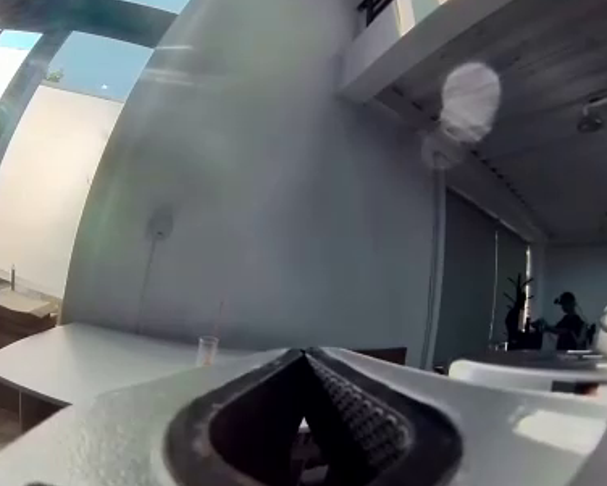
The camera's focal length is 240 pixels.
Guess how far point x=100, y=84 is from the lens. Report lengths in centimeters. About 114.8 cm
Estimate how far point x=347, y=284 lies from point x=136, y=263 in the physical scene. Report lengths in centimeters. About 113.0 cm
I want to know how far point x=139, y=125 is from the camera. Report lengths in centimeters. About 99.1 cm
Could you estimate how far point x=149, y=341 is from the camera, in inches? About 34.6 in
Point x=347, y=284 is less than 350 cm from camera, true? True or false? True
